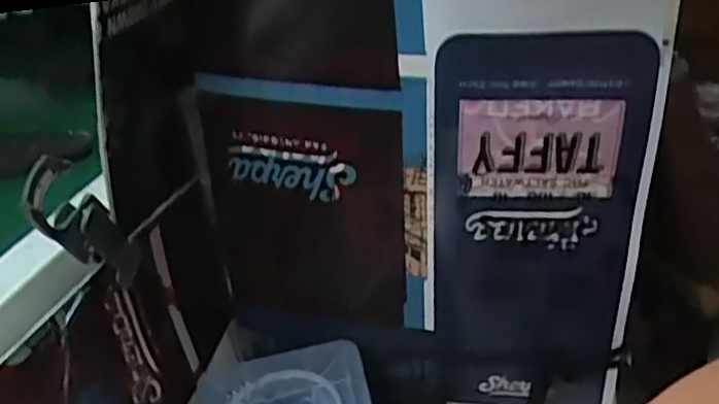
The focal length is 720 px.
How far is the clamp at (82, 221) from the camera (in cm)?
48.1
